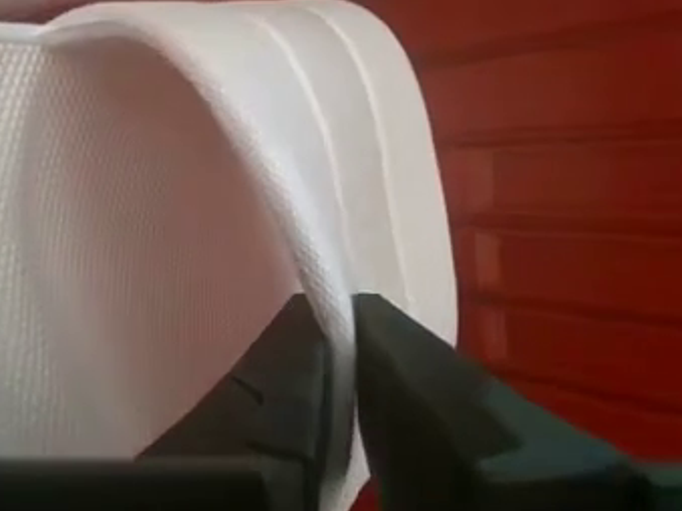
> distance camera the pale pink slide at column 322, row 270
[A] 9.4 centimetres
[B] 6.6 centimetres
[A] 9.4 centimetres
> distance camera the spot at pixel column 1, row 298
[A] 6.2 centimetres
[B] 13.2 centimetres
[B] 13.2 centimetres
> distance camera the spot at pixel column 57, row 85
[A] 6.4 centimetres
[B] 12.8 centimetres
[B] 12.8 centimetres
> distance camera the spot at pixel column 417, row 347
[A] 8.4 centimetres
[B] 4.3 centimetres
[A] 8.4 centimetres
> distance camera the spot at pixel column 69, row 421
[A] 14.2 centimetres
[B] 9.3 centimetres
[A] 14.2 centimetres
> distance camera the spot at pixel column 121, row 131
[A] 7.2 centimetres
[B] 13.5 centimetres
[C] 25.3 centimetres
[B] 13.5 centimetres
